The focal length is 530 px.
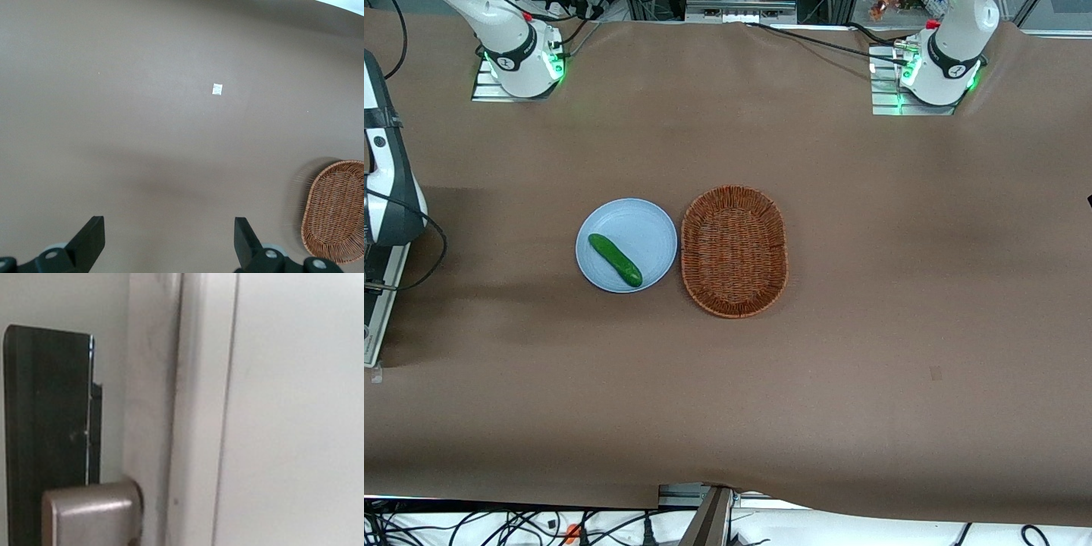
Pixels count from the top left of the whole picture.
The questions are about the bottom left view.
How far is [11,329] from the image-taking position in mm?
229

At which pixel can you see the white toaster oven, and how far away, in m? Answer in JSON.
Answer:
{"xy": [339, 457], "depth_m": 0.179}

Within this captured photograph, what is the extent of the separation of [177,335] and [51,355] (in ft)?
0.25

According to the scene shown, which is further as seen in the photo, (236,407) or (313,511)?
(313,511)

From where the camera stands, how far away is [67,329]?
189mm

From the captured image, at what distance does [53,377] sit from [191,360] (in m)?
0.08

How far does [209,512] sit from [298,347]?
0.173ft

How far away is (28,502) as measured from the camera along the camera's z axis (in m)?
0.23

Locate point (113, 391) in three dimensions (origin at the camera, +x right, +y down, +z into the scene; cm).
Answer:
(-2.1, -0.6, 16.6)

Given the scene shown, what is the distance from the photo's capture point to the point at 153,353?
14.6cm

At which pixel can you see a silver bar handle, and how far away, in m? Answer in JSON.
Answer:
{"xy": [90, 539], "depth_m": 0.143}

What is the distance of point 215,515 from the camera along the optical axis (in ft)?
0.48

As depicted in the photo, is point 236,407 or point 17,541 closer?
point 236,407

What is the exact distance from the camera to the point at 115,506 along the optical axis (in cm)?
14.6

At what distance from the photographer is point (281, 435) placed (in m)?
0.16

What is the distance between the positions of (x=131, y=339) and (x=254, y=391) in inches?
1.46

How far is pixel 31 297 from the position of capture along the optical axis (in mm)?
210

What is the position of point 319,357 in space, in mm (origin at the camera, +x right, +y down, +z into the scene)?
(40, -15, 163)

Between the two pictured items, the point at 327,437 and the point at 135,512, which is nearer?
the point at 135,512
